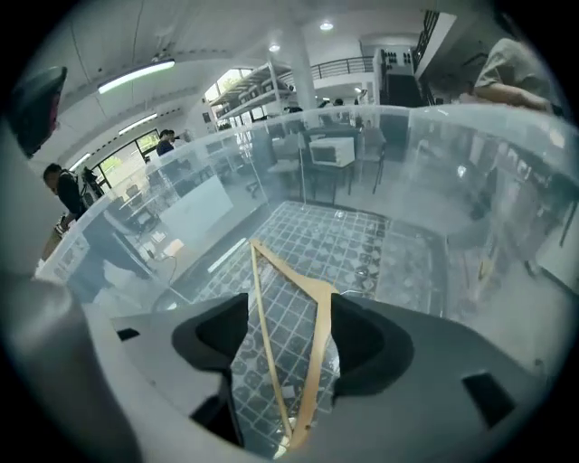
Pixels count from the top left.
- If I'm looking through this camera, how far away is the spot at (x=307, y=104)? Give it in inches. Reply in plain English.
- The distance between the lens and the spot at (x=307, y=104) is 67.1 in.
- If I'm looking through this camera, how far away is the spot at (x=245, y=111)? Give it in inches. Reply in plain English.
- The distance between the lens and the spot at (x=245, y=111) is 92.8 in.
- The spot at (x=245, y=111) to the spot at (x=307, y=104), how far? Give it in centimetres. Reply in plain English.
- Between the spot at (x=245, y=111) and the spot at (x=307, y=104), the distance is 150.8 cm.
